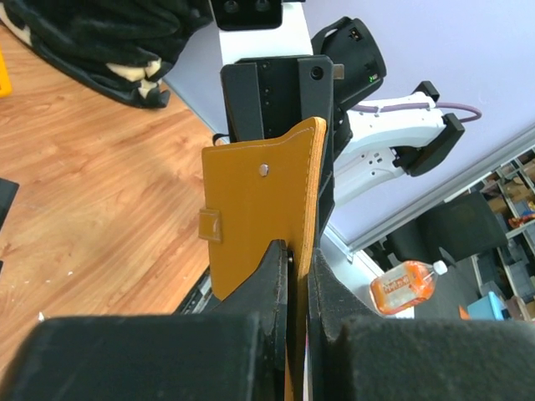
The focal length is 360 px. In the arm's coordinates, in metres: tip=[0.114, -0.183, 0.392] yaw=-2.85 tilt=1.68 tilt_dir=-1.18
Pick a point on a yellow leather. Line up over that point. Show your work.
Yellow leather: at (260, 206)
Going straight down, the gripper lands: below the image
Gap right in the image ≈ -0.019 m
Gap up in the image ≈ 0.016 m
Image right, in the arm's axes = (cos(yaw), sin(yaw)) = (cos(-2.85), sin(-2.85)) = (-0.958, -0.287)
Image up, in the arm's axes = (-sin(yaw), cos(yaw)) = (0.287, -0.958)
Move = gap right · image right + gap up · image up = -0.019 · (-0.958, -0.287) + 0.016 · (0.287, -0.958) = (0.023, -0.010) m
New position = tip + move = (0.114, -0.183) + (0.023, -0.010) = (0.137, -0.193) m
Distance to move = √(0.023² + (-0.010)²) = 0.025 m
Already lined up (within 0.02 m)? 0.025 ≥ 0.02, so no
